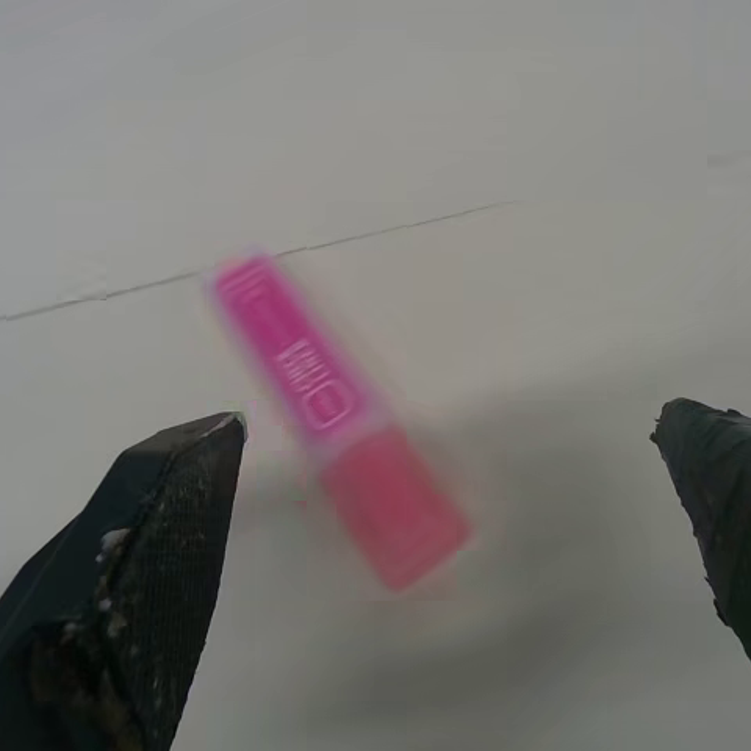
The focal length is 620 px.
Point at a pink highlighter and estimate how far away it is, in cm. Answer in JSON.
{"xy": [338, 399], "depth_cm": 16.6}
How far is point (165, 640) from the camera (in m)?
0.07
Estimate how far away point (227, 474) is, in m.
0.09
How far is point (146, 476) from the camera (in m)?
0.07
